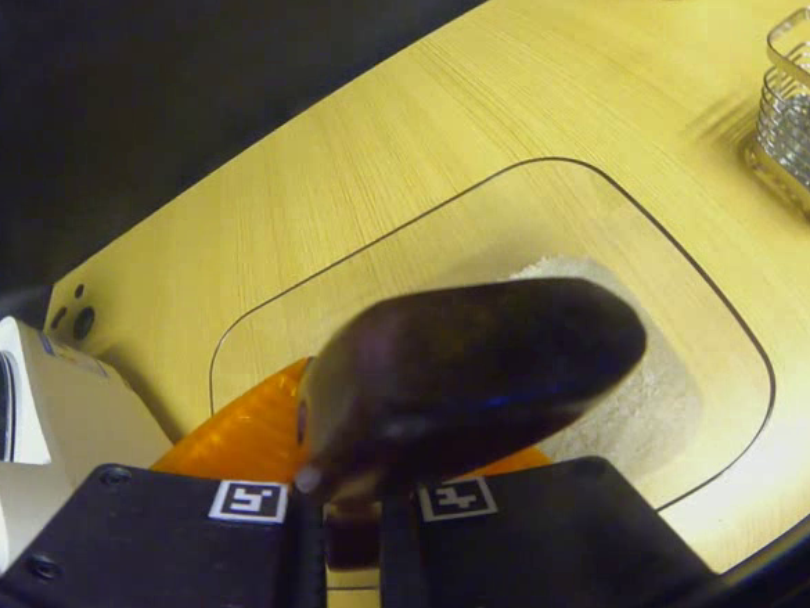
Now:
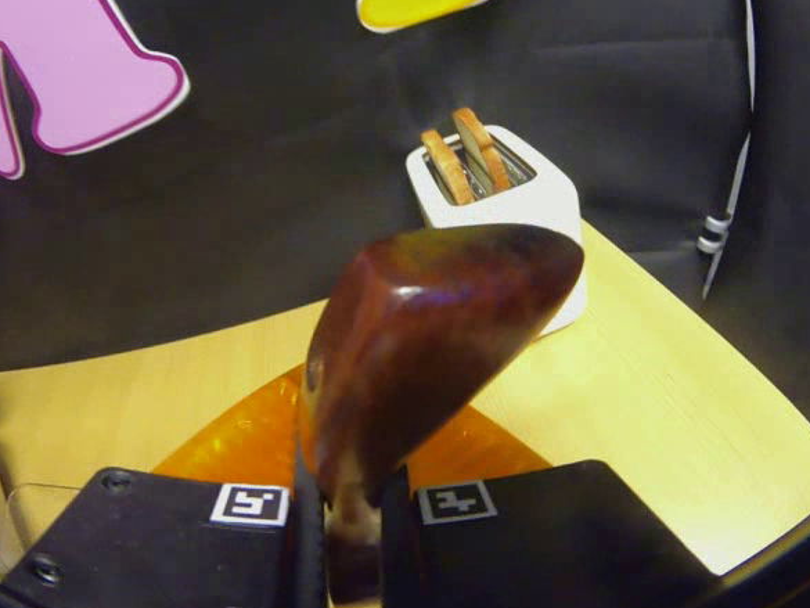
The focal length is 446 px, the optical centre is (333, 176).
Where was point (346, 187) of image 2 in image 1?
out of view
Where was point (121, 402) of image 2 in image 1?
[282, 191]
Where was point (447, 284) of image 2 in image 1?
on the gripper
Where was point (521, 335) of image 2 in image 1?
on the gripper
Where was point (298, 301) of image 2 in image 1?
[441, 18]
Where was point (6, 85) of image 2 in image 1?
out of view
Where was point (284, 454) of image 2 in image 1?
on the gripper
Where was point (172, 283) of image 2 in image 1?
[327, 7]
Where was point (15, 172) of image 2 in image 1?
out of view
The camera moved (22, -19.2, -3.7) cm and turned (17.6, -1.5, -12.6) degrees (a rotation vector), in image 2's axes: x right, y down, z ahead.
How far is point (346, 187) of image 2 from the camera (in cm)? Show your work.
In image 1: out of view, so can't triangulate
Depth by eye ~ 46.5 cm
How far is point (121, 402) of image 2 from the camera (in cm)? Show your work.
In image 1: (282, 191)
Lens distortion: too large to triangulate
Depth by eye ~ 46.5 cm
